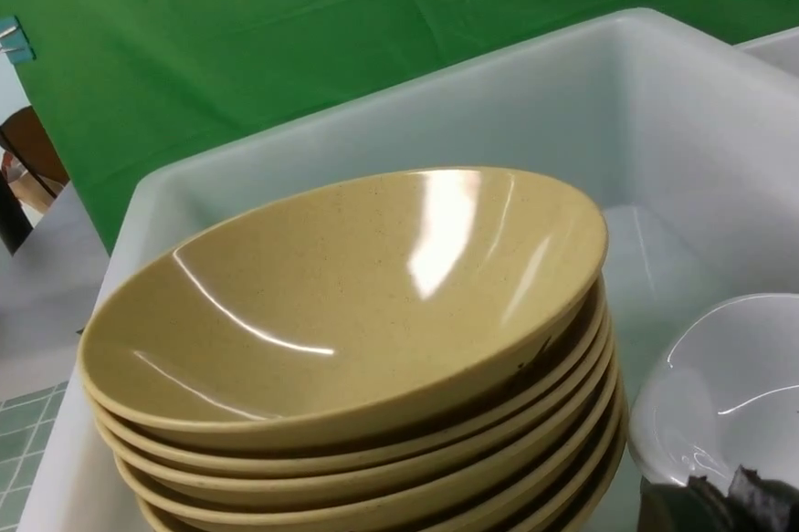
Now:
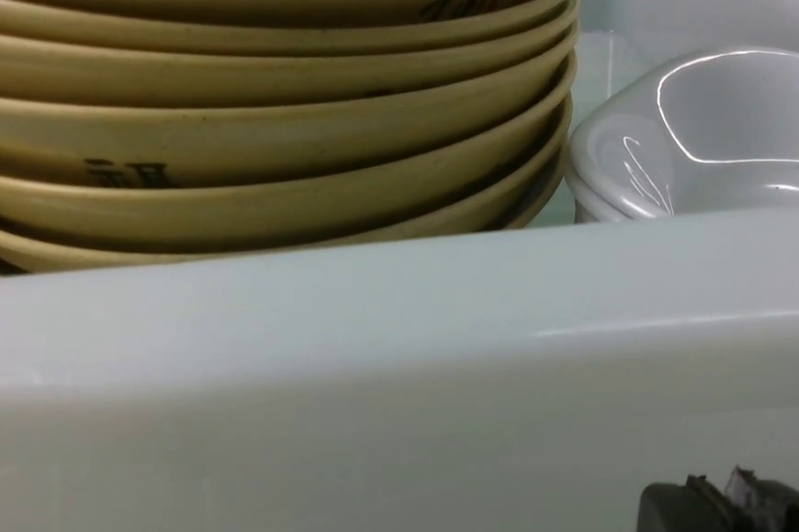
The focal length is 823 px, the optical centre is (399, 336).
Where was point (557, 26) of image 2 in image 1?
[596, 351]
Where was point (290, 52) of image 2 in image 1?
[425, 450]
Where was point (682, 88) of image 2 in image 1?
[703, 339]
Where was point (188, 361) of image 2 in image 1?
out of view
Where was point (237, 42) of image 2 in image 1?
[390, 454]
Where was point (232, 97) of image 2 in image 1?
[392, 486]
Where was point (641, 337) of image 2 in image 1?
out of view
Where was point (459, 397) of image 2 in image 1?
out of view
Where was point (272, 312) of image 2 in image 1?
out of view
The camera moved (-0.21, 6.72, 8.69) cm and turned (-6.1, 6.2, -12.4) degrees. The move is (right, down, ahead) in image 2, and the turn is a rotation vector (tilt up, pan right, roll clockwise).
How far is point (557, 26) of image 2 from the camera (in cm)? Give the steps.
In image 1: (596, 351)
Lens distortion: small
With the camera's turn undone = (596, 351) rotated by (6.1, -6.2, 12.4) degrees = (506, 296)
Disparity in y = 296 - 26 = 270 px
Pixels from centre = 296 - 336 = -40 px
Depth = (focal length * move down - pixels from centre * move ahead) / disparity = (823 * 6.72 - (-40) * 8.69) / 270 = (5530.56 - (-347.6)) / 270 = 5878.16 / 270 = 21.8 cm
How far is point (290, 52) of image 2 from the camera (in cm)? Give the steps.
In image 1: (425, 450)
Lens distortion: small
With the camera's turn undone = (425, 450) rotated by (6.1, -6.2, 12.4) degrees = (321, 356)
Disparity in y = 356 - 52 = 304 px
Pixels from centre = 356 - 336 = 20 px
Depth = (focal length * move down - pixels from centre * move ahead) / disparity = (823 * 6.72 - 20 * 8.69) / 304 = (5530.56 - 173.8) / 304 = 5356.76 / 304 = 17.6 cm
